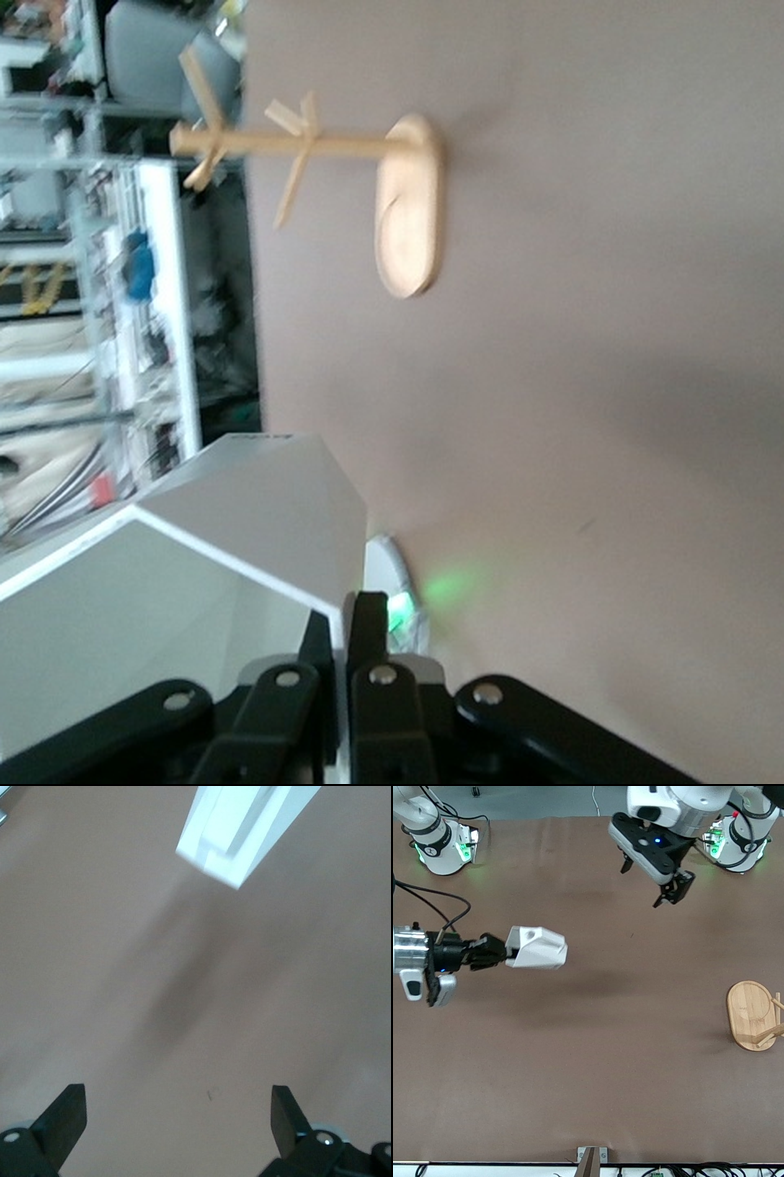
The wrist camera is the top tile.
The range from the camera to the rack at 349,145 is 76.7 cm.
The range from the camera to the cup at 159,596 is 18.1 cm.
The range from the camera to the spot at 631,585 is 59.5 cm.
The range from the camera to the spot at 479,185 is 71.8 cm.
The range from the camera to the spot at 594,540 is 63.2 cm.
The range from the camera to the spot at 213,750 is 9.1 cm.
